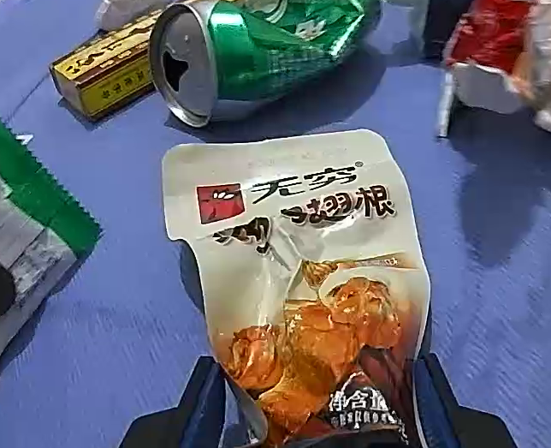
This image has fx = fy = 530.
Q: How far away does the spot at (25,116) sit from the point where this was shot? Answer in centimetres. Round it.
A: 30cm
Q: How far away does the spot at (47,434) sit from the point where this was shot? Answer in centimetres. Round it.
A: 14cm
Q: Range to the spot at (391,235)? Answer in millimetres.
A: 150mm
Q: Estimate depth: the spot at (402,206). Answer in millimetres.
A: 158mm
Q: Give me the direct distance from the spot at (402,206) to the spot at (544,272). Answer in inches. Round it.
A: 2in
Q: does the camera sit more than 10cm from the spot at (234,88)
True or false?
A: true
